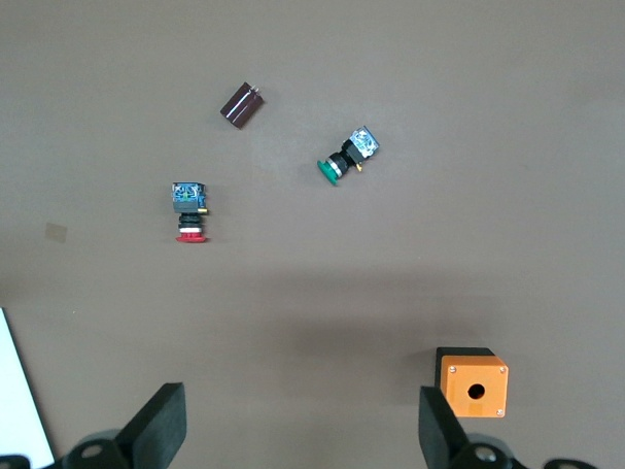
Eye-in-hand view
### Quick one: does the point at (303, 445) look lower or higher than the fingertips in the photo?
lower

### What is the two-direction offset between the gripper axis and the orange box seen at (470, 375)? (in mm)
right: 191 mm; down: 143 mm

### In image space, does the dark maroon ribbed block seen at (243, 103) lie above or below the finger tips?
above

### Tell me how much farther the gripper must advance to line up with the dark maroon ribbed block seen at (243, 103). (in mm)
370 mm

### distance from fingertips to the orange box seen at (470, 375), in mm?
408 mm

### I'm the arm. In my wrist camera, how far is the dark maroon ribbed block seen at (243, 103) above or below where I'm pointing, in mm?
up: 204 mm

